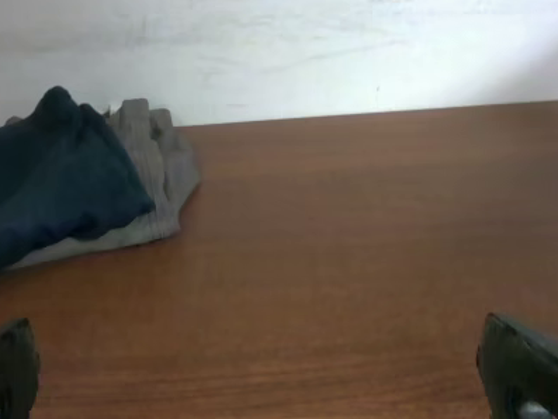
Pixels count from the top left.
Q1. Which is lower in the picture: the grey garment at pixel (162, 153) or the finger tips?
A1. The finger tips

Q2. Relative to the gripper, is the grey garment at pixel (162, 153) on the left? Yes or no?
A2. Yes

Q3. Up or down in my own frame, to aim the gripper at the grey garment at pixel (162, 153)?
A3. Down

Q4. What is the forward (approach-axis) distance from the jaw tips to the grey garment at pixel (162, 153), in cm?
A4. 39.9 centimetres

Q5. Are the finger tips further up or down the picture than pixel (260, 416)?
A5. Up

